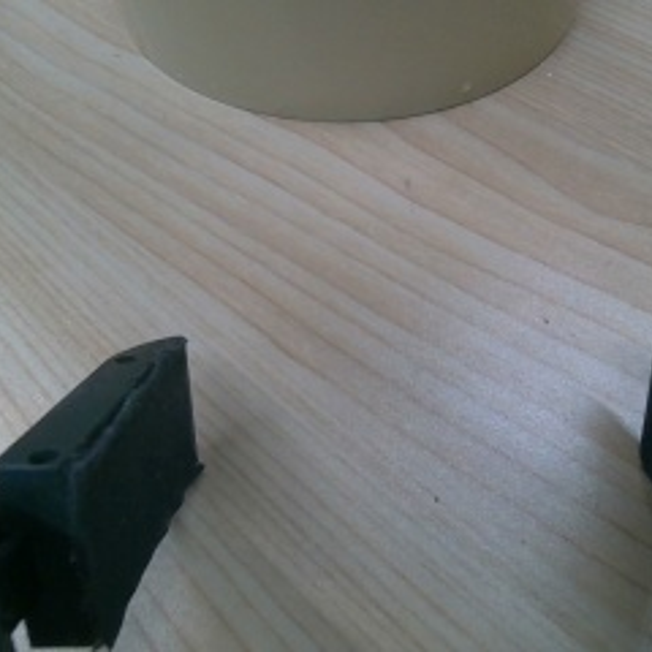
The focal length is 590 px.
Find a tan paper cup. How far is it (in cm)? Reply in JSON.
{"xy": [311, 61], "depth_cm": 12.9}
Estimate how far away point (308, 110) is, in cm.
13.9
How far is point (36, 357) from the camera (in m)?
0.11
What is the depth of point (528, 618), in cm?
9.0
